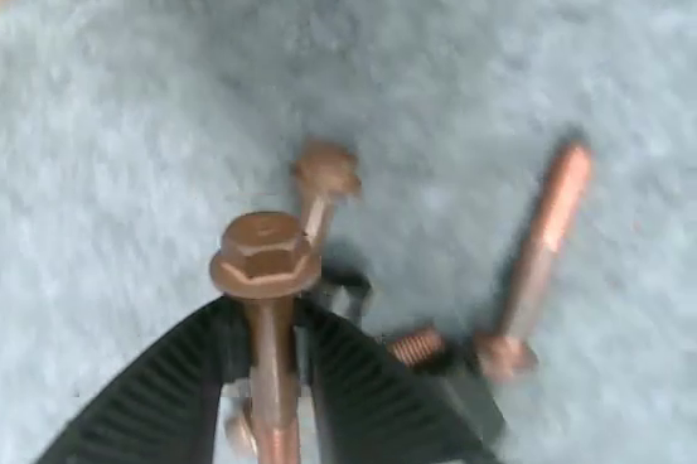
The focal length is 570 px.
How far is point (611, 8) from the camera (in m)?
0.146
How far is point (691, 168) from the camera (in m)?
0.163
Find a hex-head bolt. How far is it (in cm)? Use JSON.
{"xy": [324, 170], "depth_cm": 14.6}
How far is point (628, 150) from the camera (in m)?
0.161
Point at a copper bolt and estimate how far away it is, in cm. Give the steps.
Pixel: (507, 354)
Edge pixels: (497, 380), (565, 145)
Size in the image = sqrt((565 - 497)^2 + (380 - 145)^2) = 245 px
Actual size ≈ 7.2 cm
Depth = focal length * actual size / size in the image = 570 * 7.2 / 245 = 16.8 cm
